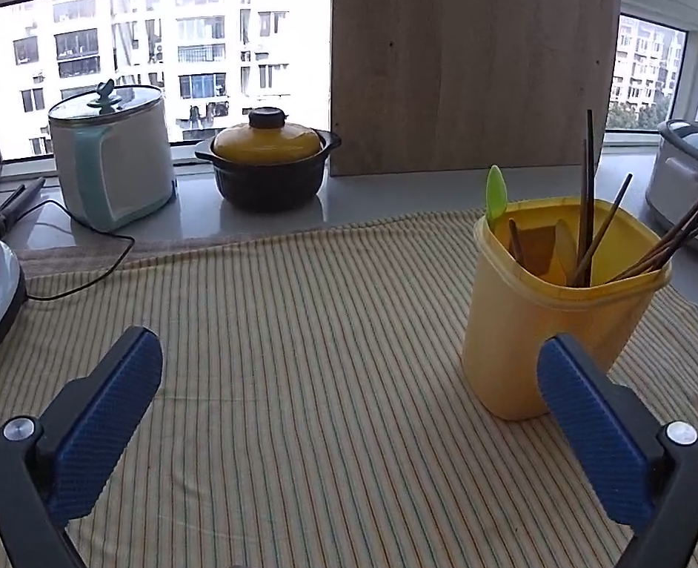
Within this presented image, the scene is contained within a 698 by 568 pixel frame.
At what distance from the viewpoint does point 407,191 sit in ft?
2.181

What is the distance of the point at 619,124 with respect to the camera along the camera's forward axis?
91.5 cm

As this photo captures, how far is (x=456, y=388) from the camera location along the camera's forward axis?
1.201 ft

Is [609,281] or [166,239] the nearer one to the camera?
[609,281]

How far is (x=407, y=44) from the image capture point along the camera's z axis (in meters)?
0.601

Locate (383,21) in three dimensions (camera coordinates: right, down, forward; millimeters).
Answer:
(51, -372, 575)

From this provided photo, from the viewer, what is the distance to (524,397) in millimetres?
316

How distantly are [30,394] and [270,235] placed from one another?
1.084 ft

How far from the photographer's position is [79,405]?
0.077 metres

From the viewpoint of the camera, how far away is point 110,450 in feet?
0.271

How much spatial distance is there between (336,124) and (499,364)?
464 millimetres

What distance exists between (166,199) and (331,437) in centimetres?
41.9

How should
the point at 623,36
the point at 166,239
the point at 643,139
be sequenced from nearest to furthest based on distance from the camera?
the point at 166,239, the point at 623,36, the point at 643,139

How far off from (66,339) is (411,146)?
0.564 m

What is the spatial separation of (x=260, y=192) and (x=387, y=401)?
32.9 cm

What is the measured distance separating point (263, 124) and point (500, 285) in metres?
0.401

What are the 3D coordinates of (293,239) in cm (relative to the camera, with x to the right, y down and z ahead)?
(-6.5, -5.2, 53.2)

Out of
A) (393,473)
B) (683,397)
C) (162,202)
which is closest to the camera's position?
(393,473)

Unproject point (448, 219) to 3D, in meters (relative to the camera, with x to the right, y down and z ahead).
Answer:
(0.132, -0.084, 0.588)

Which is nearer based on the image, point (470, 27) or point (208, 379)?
point (208, 379)

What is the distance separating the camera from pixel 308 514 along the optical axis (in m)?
0.275

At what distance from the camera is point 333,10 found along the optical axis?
55.3 cm
